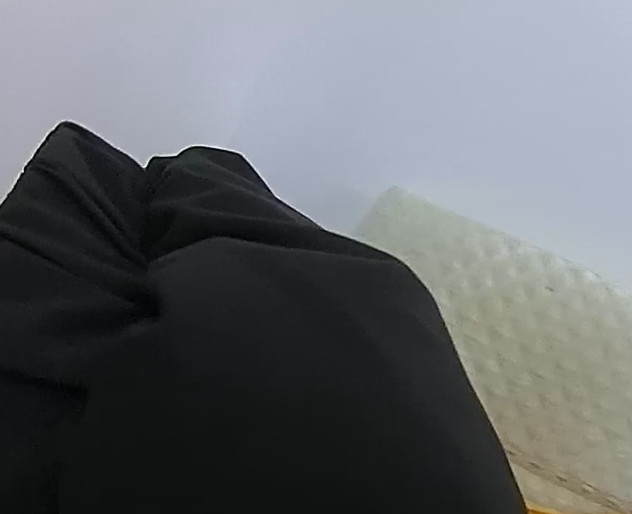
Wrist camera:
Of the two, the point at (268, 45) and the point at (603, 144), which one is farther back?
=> The point at (268, 45).
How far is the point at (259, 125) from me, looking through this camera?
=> 125.6 centimeters.
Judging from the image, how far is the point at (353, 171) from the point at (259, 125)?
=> 27.2 centimeters.
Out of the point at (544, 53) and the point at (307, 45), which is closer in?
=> The point at (544, 53).
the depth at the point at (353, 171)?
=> 114.7 centimeters.
